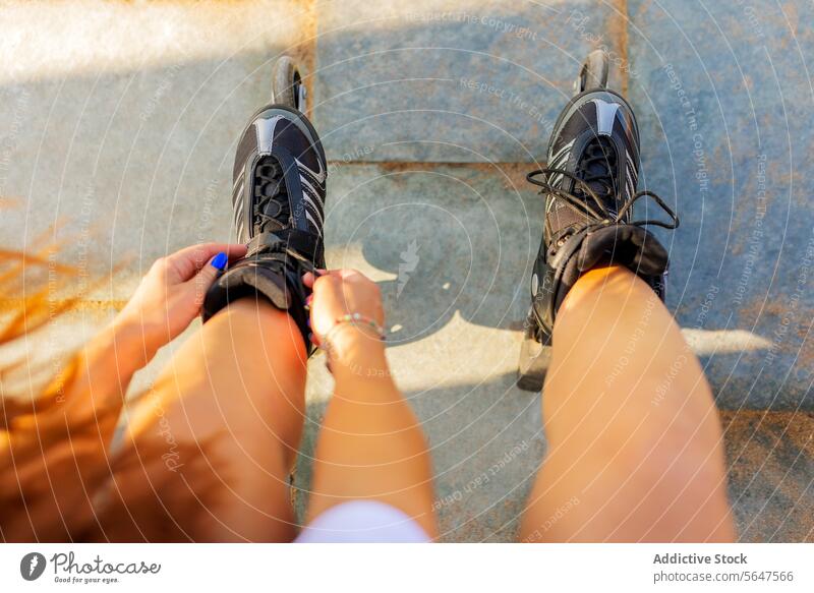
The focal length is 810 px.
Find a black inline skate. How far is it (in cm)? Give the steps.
Pixel: (587, 209)
Endpoints: (538, 389), (605, 56)
Apparent size = √((605 − 538)² + (389 − 56)²) = 340 px
Actual size ≈ 33.3 cm
Depth = focal length × actual size / apparent size = 810 × 33.3 / 340 = 79.3 cm
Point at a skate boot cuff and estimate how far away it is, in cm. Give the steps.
Pixel: (608, 253)
Endpoints: (551, 264), (665, 249)
Apparent size = √((665 − 551)² + (264 − 249)²) = 115 px
Actual size ≈ 9.8 cm
Depth = focal length × actual size / apparent size = 810 × 9.8 / 115 = 69.0 cm
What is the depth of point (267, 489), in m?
0.68
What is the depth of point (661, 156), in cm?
82.6
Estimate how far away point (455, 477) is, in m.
0.81
